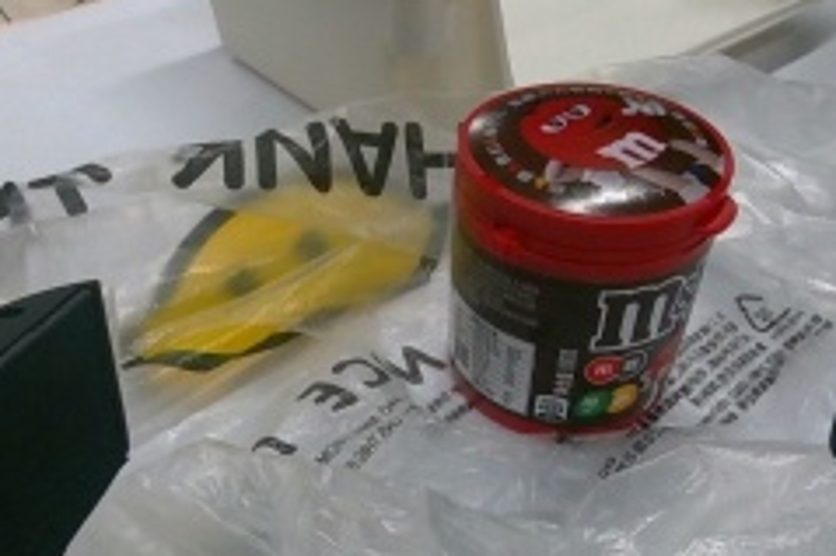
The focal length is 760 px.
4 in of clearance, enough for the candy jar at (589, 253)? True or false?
true
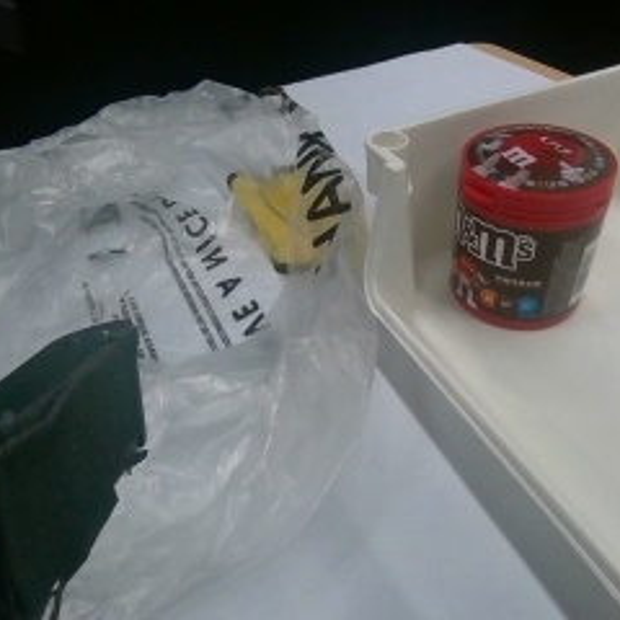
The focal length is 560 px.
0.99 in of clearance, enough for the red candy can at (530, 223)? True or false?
false
